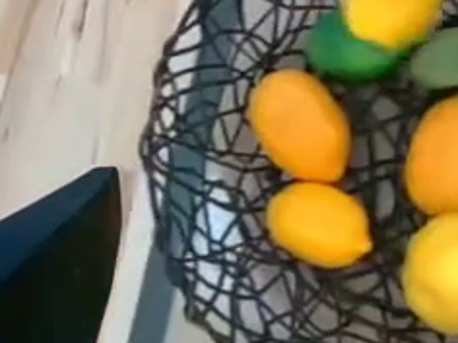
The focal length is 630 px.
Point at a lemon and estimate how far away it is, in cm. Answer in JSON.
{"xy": [455, 281], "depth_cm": 33.9}
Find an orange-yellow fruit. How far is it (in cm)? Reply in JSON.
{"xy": [299, 121], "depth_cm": 39.5}
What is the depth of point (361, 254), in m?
0.390
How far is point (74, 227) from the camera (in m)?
0.084
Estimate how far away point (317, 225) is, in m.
0.384
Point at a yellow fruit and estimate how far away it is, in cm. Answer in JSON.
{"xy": [315, 216], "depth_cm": 38.6}
